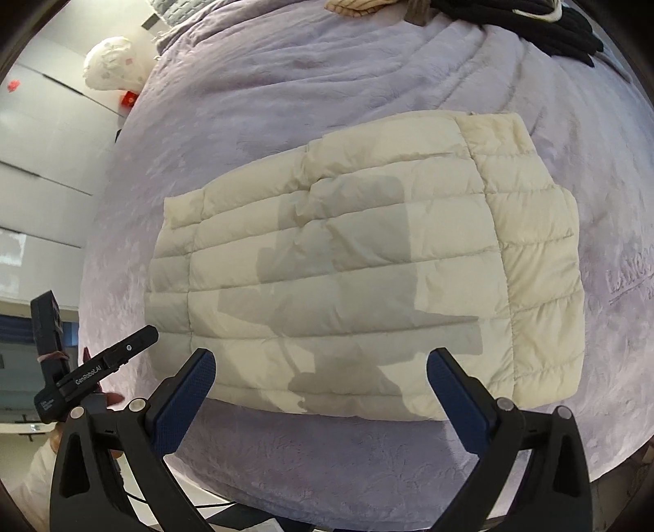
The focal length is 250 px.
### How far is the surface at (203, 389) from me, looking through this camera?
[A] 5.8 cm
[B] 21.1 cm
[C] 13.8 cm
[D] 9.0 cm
D

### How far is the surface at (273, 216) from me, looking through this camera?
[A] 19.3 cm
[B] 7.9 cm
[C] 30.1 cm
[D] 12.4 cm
A

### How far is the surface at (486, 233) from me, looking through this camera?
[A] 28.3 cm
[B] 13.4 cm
B

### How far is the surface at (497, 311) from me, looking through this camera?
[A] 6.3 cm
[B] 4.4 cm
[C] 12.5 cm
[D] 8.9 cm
C

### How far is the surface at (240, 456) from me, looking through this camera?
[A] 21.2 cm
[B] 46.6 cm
A

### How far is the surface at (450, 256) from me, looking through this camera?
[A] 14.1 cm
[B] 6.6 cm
A

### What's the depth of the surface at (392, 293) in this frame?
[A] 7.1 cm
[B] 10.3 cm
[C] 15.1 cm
C

